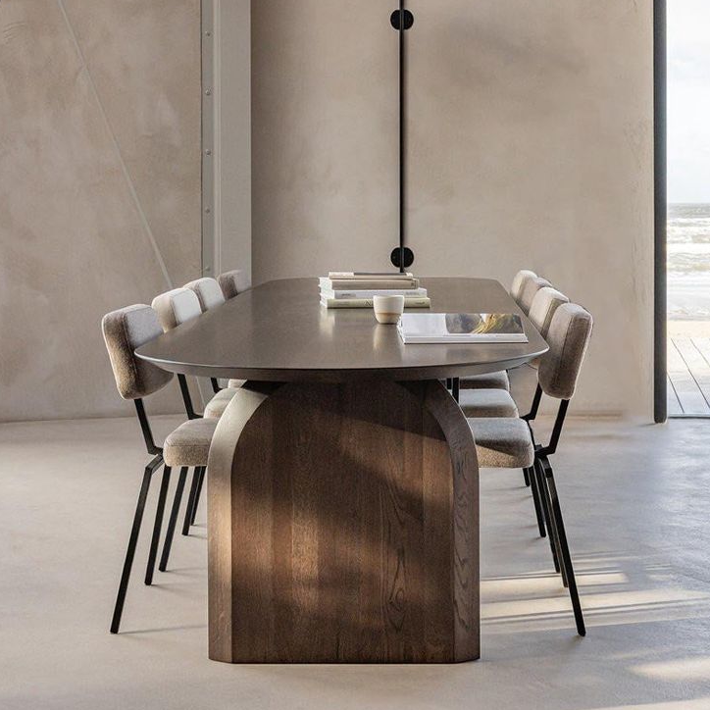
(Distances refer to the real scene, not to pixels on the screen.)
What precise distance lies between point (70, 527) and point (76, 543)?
0.73 feet

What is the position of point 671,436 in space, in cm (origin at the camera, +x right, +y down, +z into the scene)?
(160, 42, 561)

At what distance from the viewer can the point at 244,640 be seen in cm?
265

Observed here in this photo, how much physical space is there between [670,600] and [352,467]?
1123 mm

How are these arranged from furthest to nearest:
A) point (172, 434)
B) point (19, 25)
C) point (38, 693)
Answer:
point (19, 25) → point (172, 434) → point (38, 693)

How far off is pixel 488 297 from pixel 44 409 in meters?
3.10

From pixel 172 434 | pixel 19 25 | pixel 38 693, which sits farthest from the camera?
pixel 19 25

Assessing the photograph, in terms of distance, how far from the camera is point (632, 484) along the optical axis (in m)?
4.53

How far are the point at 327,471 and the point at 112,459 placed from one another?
270cm

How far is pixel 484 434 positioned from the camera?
2.95m

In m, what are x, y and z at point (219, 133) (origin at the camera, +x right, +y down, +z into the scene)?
(-0.74, -1.21, 6.05)

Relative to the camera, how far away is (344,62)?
6.12 m

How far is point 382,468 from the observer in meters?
2.58

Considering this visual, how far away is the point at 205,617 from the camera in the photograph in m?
3.02

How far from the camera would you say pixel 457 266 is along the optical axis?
619 cm

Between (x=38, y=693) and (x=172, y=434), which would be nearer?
(x=38, y=693)

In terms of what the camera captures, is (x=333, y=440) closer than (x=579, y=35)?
Yes

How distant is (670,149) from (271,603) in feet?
15.9

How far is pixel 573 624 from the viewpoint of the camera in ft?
9.64

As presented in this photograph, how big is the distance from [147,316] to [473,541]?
3.49 feet

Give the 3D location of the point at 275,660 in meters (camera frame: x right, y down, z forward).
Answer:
(-0.19, 0.73, 2.65)

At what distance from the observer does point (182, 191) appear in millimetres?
6113

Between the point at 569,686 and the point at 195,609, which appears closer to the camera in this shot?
the point at 569,686
